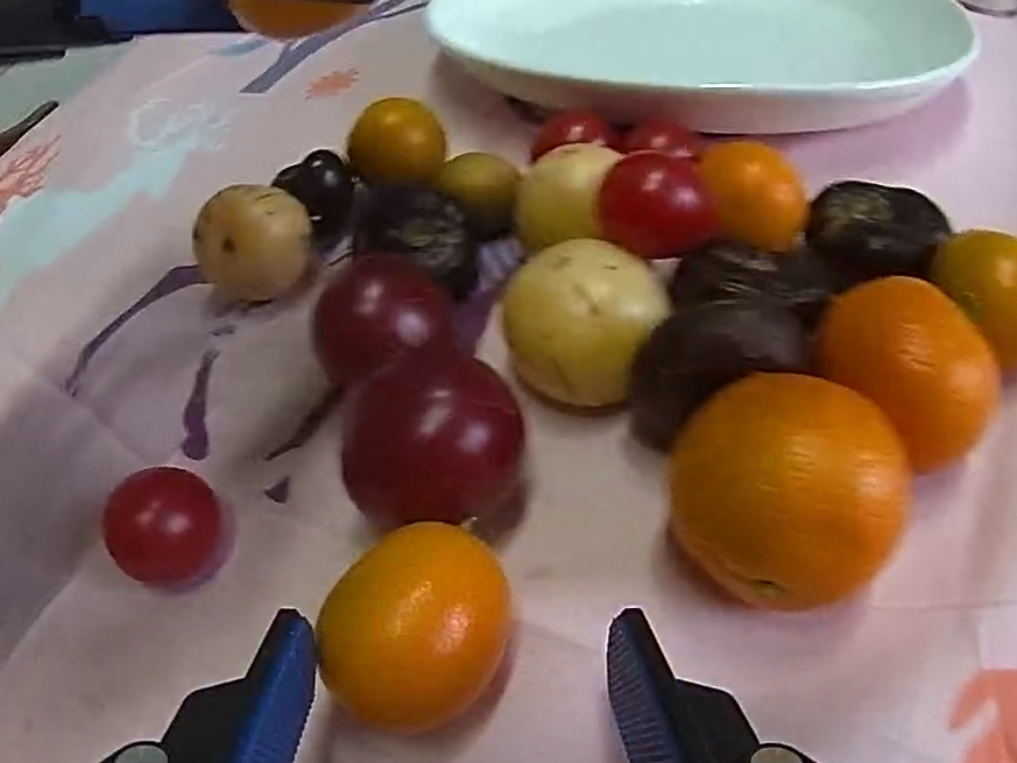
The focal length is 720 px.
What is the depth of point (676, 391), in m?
0.144
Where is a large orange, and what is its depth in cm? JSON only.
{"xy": [791, 487], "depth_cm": 11.2}
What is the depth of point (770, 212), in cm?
17.8
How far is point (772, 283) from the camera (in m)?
0.160
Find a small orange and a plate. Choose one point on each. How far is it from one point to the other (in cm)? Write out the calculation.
Small orange: pixel (416, 627), depth ≈ 11.2 cm
Plate: pixel (707, 25), depth ≈ 30.0 cm
Offset in the image plane ≈ 27.1 cm
Depth offset = 30.0 - 11.2 = 18.8 cm
Straight-line distance = √(offset in the image plane² + depth offset²) = √(27.1² + 18.8²) = 33.0 cm
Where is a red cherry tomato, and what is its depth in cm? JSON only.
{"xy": [162, 525], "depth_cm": 16.1}
